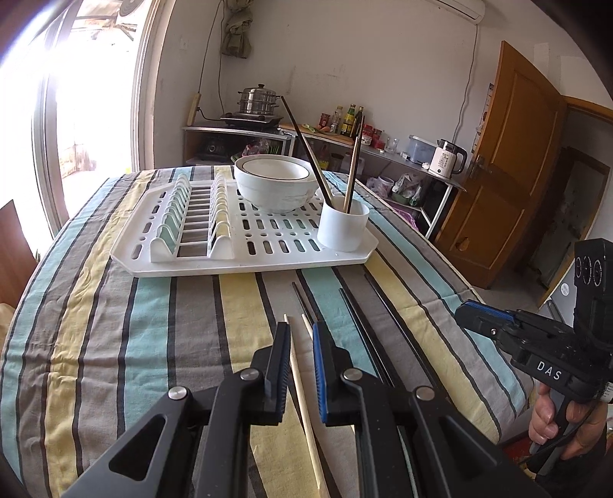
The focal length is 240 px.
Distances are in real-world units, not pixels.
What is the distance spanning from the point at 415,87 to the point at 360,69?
0.420m

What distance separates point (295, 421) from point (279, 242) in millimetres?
242

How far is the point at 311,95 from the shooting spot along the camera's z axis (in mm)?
1380

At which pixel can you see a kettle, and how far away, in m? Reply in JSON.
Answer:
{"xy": [446, 157], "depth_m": 1.087}

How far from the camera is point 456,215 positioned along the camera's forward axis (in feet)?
4.454

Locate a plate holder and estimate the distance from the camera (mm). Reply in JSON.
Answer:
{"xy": [192, 214], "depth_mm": 354}

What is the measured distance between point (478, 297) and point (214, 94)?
1.906 m

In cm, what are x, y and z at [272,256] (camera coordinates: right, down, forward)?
(-4.0, -1.5, 30.3)

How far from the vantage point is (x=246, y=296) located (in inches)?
10.00

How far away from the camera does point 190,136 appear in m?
1.272

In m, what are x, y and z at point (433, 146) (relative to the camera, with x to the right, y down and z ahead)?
(0.850, -0.800, 1.220)

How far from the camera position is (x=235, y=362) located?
19.1 centimetres

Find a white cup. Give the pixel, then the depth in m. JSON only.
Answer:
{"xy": [342, 224], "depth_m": 0.311}

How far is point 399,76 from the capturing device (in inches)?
45.67

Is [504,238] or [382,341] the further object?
[504,238]

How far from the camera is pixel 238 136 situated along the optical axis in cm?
136.7

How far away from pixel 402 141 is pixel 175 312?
5.887 ft

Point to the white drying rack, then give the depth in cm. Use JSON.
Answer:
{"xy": [245, 264], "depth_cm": 27.7}

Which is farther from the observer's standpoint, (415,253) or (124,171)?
(124,171)

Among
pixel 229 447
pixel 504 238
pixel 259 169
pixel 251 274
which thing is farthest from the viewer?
pixel 504 238

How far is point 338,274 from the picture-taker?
0.313 metres
